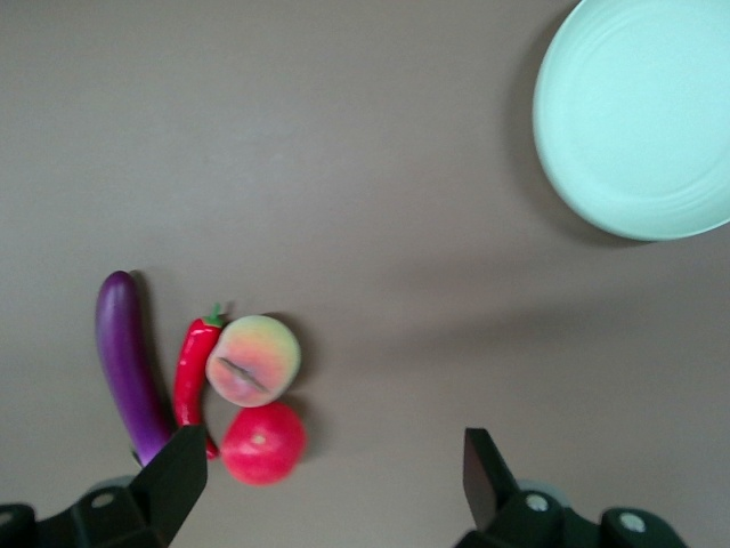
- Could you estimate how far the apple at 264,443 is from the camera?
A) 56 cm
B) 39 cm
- B
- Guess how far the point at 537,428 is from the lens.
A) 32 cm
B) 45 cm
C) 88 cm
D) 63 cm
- B
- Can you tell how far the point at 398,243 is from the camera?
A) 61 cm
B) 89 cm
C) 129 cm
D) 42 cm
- D
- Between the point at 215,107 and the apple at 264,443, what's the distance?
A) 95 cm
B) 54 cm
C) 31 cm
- C
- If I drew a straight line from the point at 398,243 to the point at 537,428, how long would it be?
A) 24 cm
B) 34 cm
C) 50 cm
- A
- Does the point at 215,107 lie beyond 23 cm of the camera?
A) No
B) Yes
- B
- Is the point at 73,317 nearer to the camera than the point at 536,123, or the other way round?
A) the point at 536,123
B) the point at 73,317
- A
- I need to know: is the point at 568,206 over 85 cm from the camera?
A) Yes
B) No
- B
